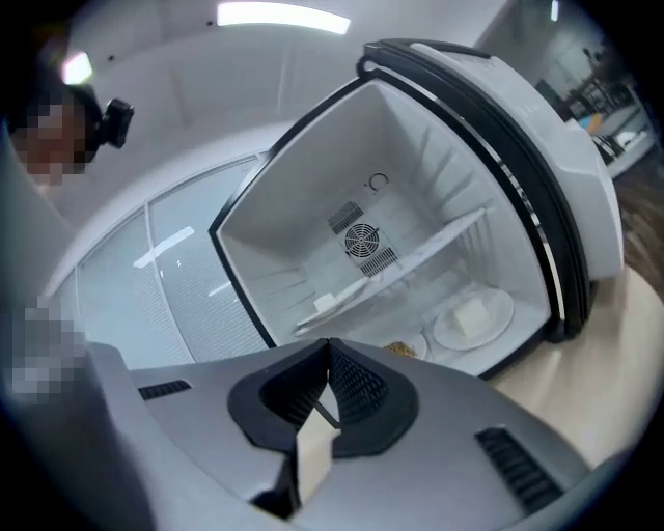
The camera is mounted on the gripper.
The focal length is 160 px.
- If you stretched a string from the spot at <375, 334> straight to the white block at pixel <472, 316>, how long would it be? Roughly is fine.
- 24 centimeters
- Distance of the spot at <455, 206> relative to the spot at <409, 325>? Roughly is fine.
- 29 centimeters
- Please report the distance between the lens and the white block at pixel <472, 316>. Roughly is fine.
- 19 centimeters
- As seen in the photo, which lies farther from the camera: the spot at <422, 233> or the spot at <375, 334>?
- the spot at <375, 334>
- Checking: how far is the spot at <434, 150> from my camera right now? Roughly is fine.
- 17 centimeters
- Next: the spot at <450, 334> or the spot at <395, 212>, which is closer to the camera?
- the spot at <450, 334>
